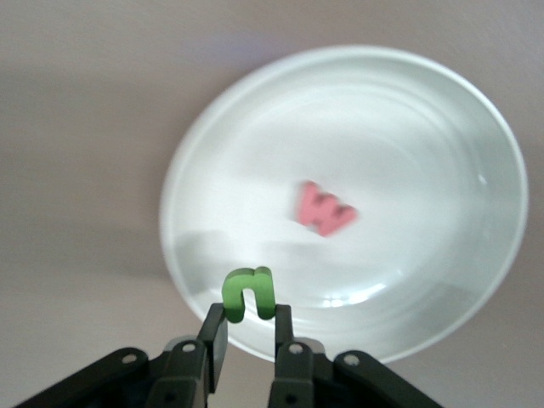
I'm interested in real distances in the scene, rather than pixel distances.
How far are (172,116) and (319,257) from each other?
12.1cm

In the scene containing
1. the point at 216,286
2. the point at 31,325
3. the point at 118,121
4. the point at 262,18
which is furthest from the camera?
the point at 31,325

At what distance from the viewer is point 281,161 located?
0.606 feet

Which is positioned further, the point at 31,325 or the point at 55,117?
the point at 31,325

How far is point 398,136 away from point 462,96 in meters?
0.035

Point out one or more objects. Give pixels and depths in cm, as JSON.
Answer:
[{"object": "beige plate", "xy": [408, 110], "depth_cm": 17.1}]

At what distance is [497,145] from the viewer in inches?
6.56

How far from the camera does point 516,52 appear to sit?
0.167m

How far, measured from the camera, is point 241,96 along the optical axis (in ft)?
0.522

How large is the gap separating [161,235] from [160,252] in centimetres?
1.2

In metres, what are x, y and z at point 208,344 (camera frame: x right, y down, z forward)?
(-0.025, 0.053, 0.125)

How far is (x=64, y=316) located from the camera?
0.236 meters

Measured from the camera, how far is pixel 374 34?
16.4 centimetres

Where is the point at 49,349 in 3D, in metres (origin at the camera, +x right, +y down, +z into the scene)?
(-0.171, 0.110, 0.249)

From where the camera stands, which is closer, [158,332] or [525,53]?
[525,53]

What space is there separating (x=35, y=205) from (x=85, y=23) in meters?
0.113

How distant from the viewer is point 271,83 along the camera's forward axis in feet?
0.510

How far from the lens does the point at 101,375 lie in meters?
0.102
